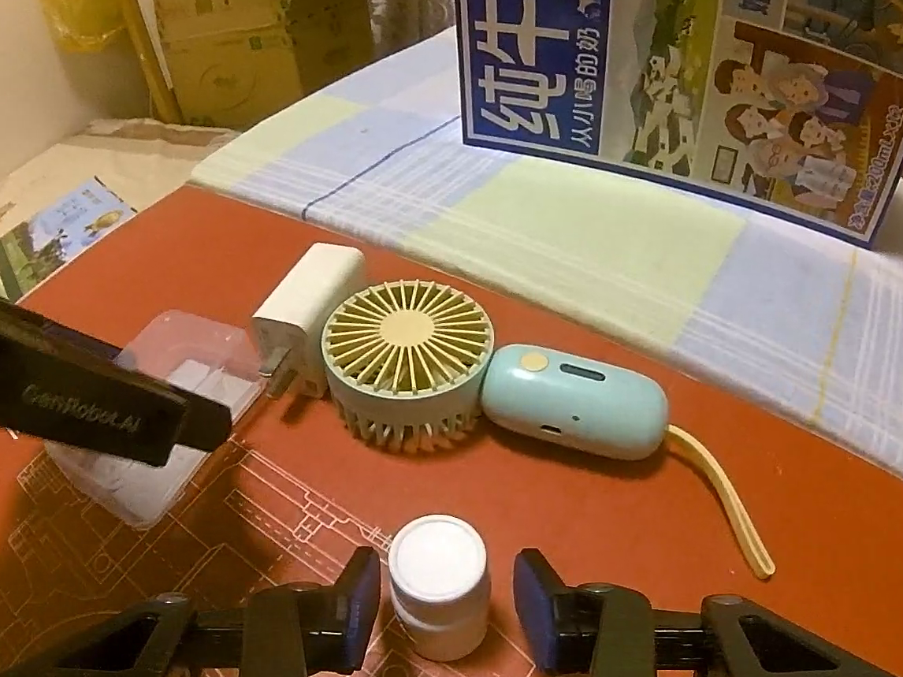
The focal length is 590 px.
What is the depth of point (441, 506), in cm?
20.4
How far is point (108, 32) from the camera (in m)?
1.002
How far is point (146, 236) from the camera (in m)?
0.333
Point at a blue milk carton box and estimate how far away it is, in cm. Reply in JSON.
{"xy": [729, 37], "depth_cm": 23.5}
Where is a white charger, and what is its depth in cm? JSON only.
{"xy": [291, 318], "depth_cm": 21.1}
